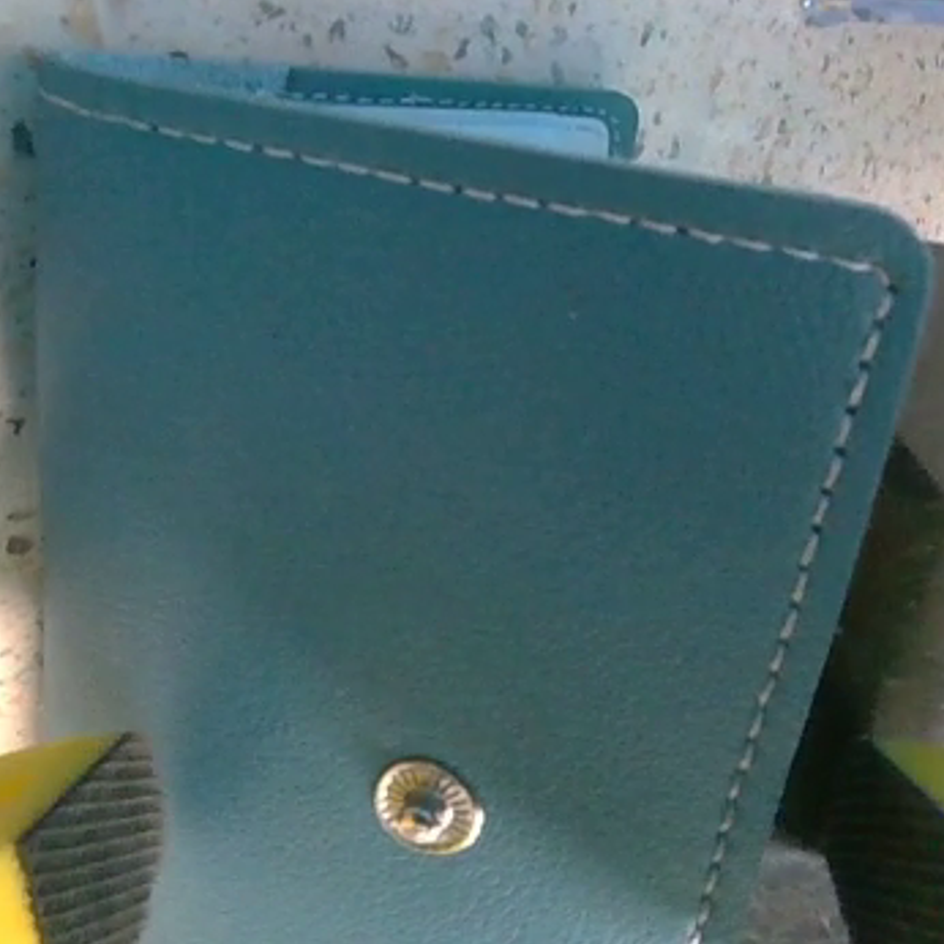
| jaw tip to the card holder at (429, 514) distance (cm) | 3.1 |
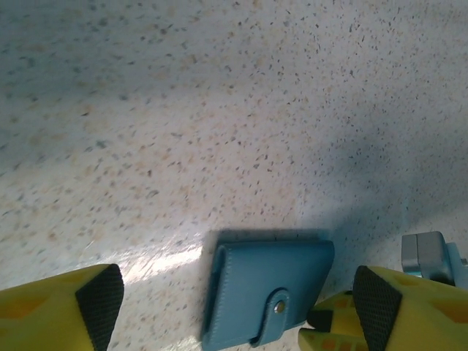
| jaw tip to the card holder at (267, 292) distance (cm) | 12.3 |
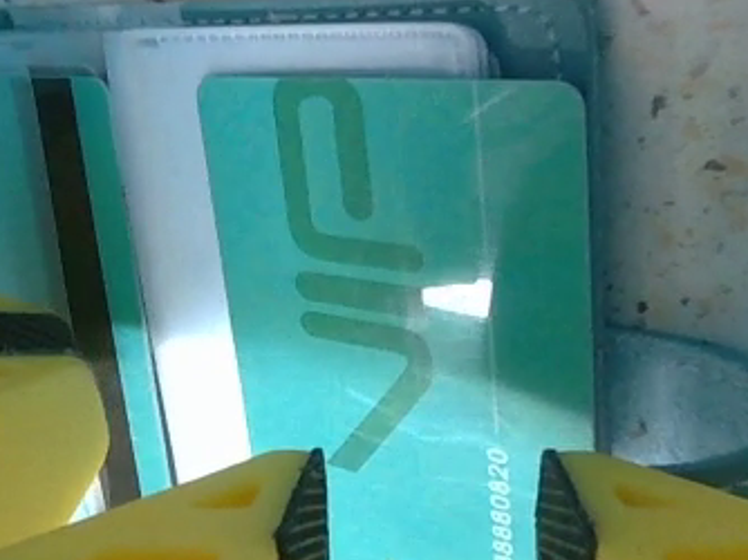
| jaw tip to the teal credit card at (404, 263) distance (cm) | 2.8 |
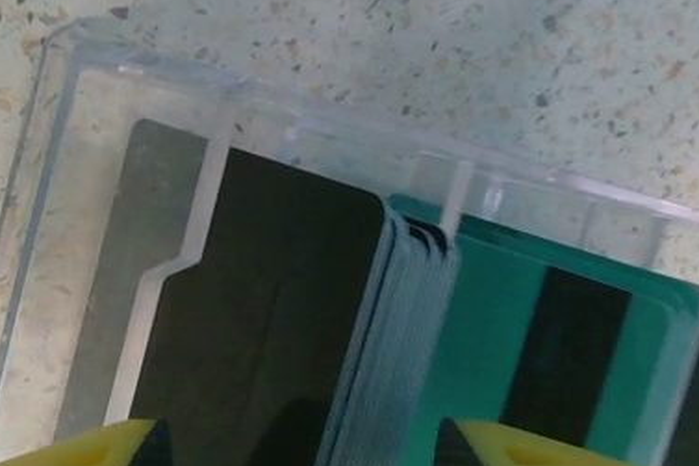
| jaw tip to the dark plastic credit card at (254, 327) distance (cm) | 1.7 |
